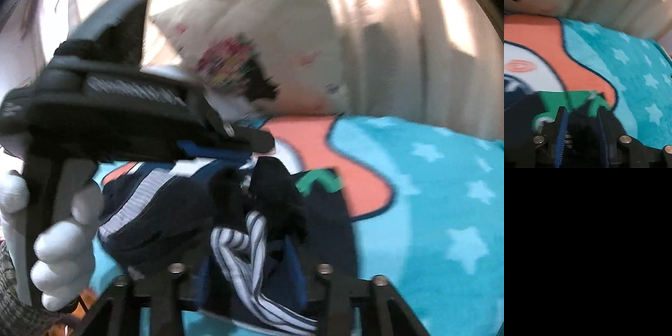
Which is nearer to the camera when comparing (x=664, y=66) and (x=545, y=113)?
(x=545, y=113)

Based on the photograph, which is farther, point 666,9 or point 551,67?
point 666,9

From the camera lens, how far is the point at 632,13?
439 millimetres

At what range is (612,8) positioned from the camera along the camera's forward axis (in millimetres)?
388

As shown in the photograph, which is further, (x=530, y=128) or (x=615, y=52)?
(x=615, y=52)

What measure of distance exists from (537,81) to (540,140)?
13.8 centimetres

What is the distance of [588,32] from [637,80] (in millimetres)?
170

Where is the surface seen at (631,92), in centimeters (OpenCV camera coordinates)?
(9.4, 2.0, 31.3)

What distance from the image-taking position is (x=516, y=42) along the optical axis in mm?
219

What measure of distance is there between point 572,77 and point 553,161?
0.610ft

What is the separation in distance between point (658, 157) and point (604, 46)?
31.2 cm

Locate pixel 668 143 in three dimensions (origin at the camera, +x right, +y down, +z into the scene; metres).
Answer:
(0.186, 0.140, 0.288)

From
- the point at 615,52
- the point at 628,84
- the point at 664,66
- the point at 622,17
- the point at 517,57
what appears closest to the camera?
the point at 517,57

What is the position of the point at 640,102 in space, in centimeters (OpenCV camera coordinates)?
(11.5, 4.1, 30.9)

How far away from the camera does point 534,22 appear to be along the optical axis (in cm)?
26.7

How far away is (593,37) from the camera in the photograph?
34.8 centimetres

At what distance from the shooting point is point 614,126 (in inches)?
3.97

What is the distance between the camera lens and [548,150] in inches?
3.09

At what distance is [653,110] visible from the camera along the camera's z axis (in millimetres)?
315

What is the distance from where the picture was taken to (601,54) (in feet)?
1.079

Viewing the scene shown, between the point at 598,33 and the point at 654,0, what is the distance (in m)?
0.269

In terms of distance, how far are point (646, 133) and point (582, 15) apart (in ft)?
1.079

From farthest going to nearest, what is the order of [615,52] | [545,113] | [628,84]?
[615,52] > [628,84] > [545,113]
